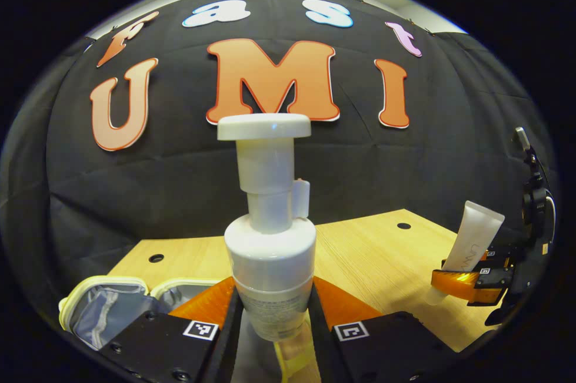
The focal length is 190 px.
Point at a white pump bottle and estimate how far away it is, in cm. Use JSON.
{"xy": [267, 242], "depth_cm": 8.7}
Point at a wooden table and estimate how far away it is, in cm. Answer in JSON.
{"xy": [365, 259], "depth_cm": 42.4}
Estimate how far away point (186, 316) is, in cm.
7.5
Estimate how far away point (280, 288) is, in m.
0.090
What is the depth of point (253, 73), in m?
0.397
